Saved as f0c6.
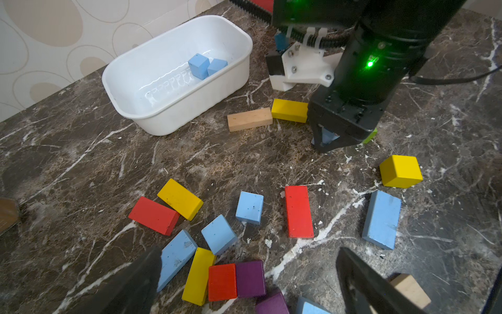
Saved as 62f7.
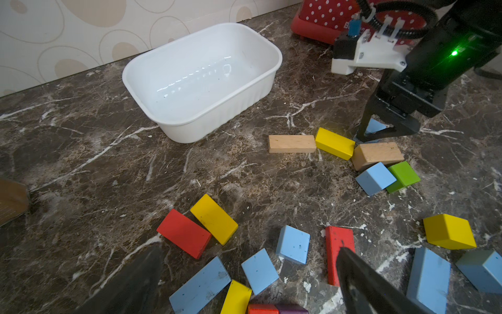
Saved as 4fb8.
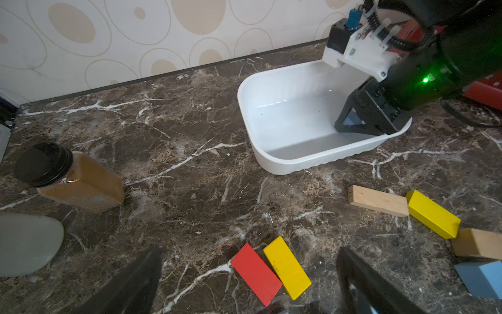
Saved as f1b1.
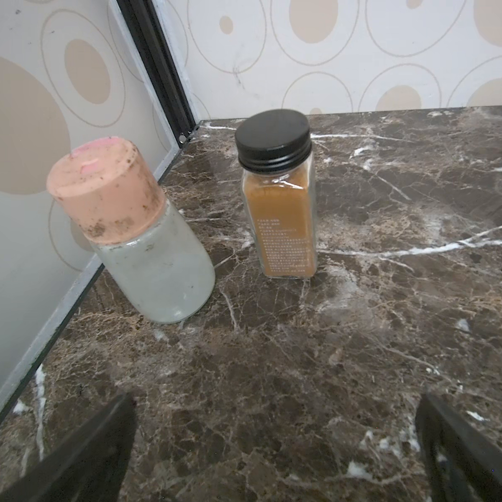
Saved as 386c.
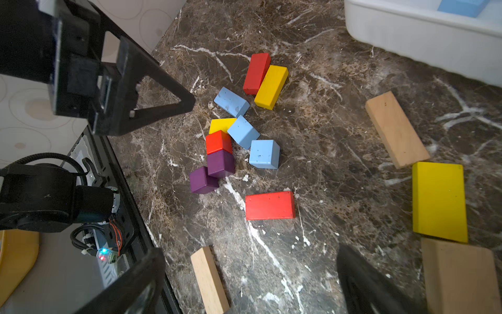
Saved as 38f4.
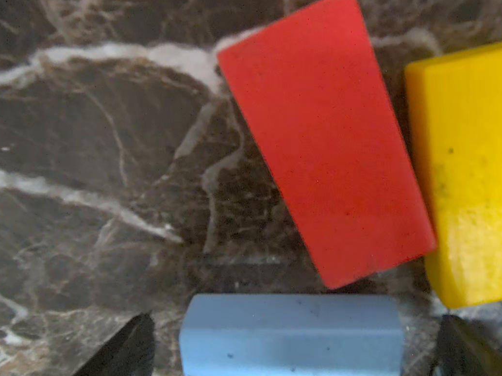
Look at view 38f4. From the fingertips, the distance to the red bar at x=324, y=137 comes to 2.3 inches.
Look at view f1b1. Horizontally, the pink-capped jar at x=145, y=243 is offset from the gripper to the left.
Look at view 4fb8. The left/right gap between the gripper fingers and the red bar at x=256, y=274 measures 0.3 inches to the right.
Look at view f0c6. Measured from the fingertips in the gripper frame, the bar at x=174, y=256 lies 3.5 inches to the left, 4.2 inches down and 2.9 inches forward.
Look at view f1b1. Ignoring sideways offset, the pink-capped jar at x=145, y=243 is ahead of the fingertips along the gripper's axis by 3.3 inches.
